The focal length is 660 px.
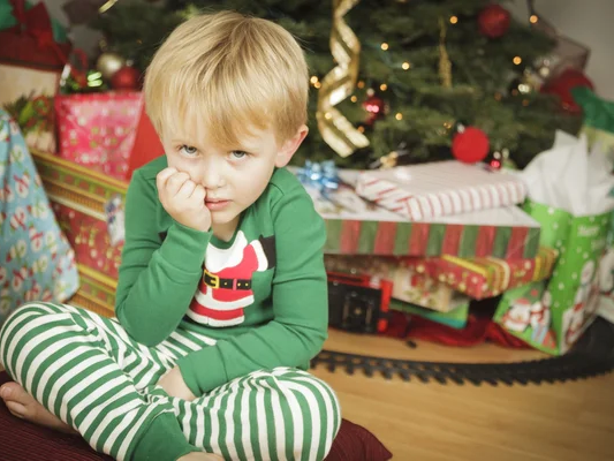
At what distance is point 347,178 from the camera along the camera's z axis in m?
1.78

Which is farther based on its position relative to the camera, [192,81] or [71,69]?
[71,69]

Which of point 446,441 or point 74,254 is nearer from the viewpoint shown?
point 446,441

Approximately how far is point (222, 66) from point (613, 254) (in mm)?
1436

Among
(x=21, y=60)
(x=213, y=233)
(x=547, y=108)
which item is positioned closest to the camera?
(x=213, y=233)

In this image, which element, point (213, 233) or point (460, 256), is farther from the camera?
point (460, 256)

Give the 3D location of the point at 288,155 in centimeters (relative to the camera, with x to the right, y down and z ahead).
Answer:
(-3, -10, 92)

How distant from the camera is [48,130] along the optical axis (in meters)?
1.58

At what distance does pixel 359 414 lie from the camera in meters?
1.29

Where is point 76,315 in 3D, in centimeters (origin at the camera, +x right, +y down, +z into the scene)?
(-31, 11, 89)

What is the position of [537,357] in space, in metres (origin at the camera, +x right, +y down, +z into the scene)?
(0.57, 0.32, 1.64)

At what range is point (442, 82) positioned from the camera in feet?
6.28

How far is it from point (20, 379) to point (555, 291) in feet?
4.20

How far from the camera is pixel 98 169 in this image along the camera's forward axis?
1.49 metres

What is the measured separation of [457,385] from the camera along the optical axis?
1.46 meters

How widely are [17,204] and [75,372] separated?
0.70 meters

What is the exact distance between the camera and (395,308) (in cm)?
175

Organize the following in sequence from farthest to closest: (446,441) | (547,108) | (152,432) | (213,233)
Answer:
(547,108) → (446,441) → (213,233) → (152,432)

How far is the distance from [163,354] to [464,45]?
4.76 ft

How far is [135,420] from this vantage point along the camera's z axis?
80 centimetres

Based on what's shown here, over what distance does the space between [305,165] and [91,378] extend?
969mm

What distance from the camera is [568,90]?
2197 mm

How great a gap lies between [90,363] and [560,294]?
1221mm
